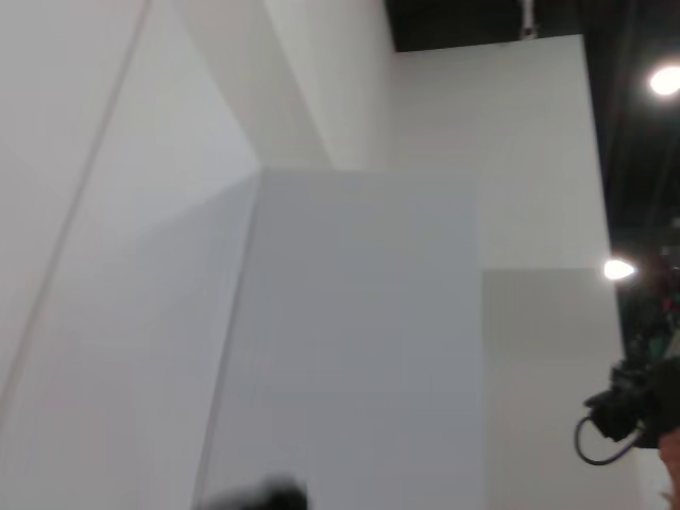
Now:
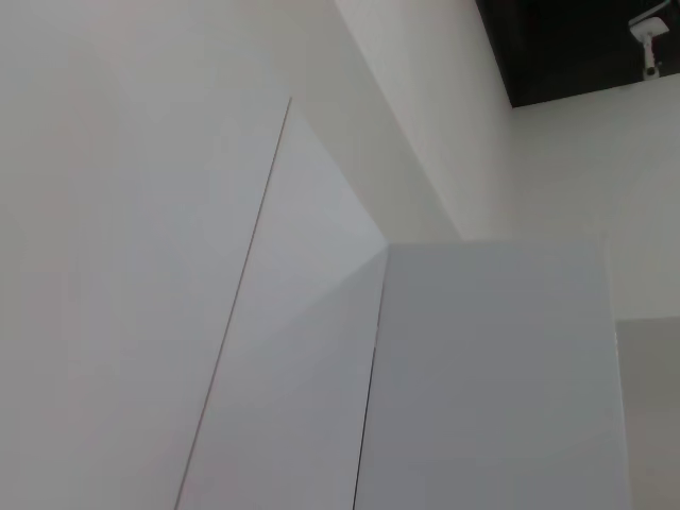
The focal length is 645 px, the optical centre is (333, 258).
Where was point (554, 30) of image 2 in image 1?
out of view
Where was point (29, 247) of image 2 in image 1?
out of view
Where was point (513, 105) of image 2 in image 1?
[397, 50]
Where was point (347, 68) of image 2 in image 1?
out of view
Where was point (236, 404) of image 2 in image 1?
[71, 319]
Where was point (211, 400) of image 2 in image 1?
[39, 312]
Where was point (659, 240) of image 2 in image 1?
[519, 195]
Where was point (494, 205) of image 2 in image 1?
[371, 147]
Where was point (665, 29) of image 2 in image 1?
out of view
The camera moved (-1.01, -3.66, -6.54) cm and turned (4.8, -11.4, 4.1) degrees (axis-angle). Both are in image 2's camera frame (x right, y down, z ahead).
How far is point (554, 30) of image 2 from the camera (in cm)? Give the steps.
Same point in image 1: out of view, so can't triangulate
Depth by eye ≈ 263.3 cm
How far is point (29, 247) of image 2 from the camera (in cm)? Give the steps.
Same point in image 1: out of view, so can't triangulate
Depth by eye ≈ 51.7 cm
